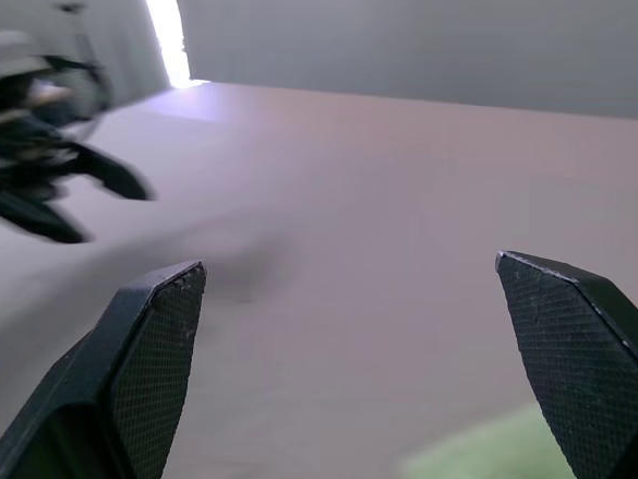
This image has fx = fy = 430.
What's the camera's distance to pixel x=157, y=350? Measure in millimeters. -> about 72 millimeters
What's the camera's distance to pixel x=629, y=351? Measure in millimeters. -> about 61 millimeters
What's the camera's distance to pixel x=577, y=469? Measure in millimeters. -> about 72 millimeters
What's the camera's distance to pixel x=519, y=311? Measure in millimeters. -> about 92 millimeters
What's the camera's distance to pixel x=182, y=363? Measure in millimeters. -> about 86 millimeters
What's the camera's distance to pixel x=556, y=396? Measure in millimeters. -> about 78 millimeters
